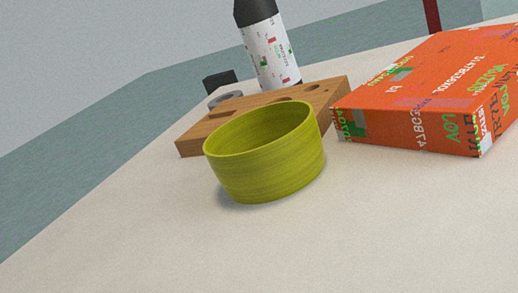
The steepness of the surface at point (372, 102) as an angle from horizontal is 0°.
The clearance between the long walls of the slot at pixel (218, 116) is 2.3 cm.
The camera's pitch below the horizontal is 22°.
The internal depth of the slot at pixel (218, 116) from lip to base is 0.7 cm.
